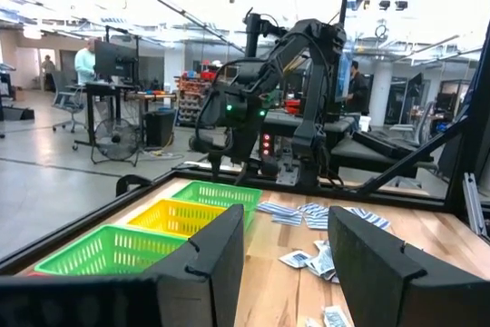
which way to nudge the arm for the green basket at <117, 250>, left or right left
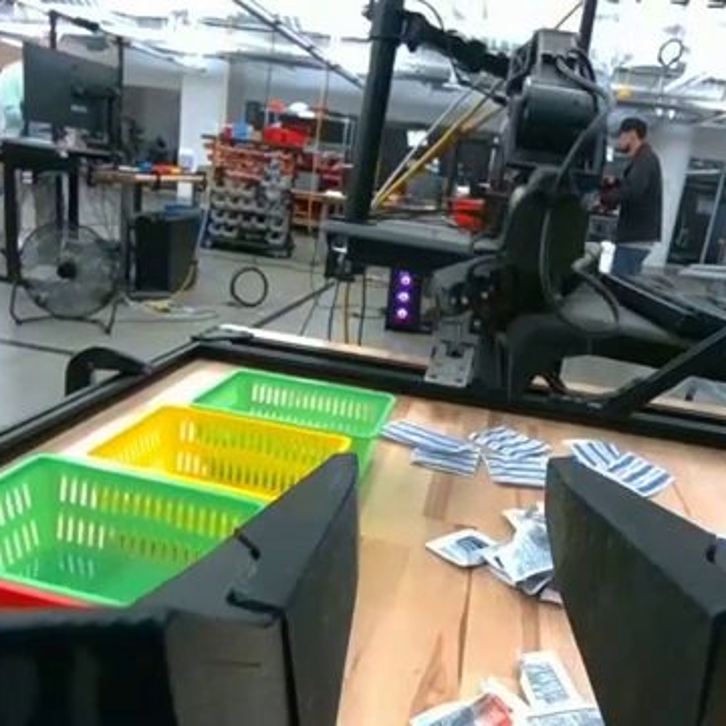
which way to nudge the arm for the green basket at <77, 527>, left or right left
